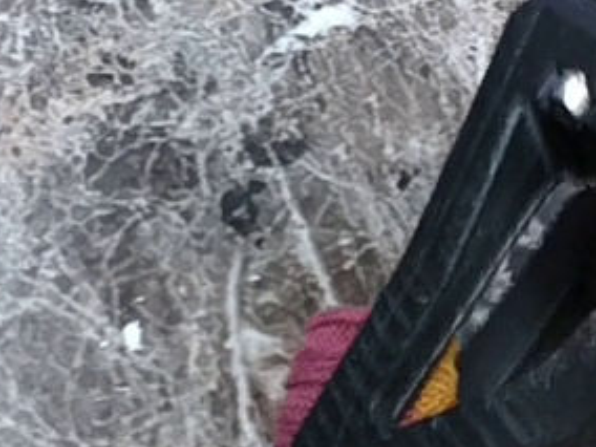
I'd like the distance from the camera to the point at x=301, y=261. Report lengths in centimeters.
13.9
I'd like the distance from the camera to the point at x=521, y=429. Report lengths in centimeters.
7.7
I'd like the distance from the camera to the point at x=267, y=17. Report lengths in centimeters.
16.4
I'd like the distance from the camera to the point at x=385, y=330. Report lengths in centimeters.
9.6
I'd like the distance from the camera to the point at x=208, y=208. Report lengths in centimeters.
13.7
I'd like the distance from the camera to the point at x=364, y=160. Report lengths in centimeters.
15.4
